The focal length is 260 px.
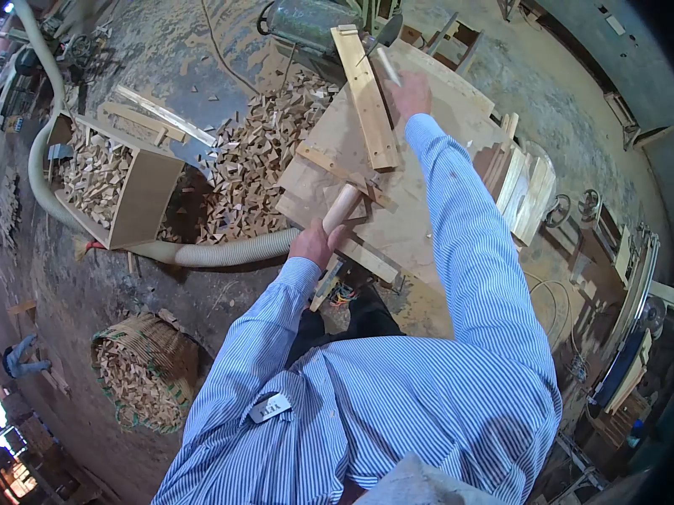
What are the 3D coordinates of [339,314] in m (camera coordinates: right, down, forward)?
(0.017, 0.360, 1.483)

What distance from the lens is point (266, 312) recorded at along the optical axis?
42.3 cm

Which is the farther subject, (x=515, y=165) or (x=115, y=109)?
(x=115, y=109)

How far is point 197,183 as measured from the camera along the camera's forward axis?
138.9cm

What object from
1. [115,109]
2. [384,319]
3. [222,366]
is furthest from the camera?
[115,109]

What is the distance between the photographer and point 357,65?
0.521 metres

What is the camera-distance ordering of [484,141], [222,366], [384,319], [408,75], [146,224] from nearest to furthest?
1. [222,366]
2. [408,75]
3. [484,141]
4. [384,319]
5. [146,224]

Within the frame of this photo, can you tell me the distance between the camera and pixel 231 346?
0.357 meters

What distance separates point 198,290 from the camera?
4.804ft

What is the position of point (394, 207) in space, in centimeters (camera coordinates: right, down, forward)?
(13.2, -10.4, 58.1)

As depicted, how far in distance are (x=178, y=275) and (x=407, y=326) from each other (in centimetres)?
149.0

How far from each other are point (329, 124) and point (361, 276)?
1.646 ft

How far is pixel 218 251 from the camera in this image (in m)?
1.342

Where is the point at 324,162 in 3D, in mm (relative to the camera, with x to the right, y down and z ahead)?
(-25, -203, 558)

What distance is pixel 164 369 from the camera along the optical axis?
3.327 feet

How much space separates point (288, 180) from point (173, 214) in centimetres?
130.8

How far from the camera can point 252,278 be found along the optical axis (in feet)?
4.942

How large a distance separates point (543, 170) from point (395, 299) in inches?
43.13

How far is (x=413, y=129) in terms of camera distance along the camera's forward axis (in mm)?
444

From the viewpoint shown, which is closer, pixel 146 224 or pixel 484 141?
pixel 484 141

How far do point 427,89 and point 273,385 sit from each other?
2.020 ft

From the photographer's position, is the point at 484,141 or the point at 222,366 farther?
the point at 484,141

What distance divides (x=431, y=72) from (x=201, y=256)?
136.5cm
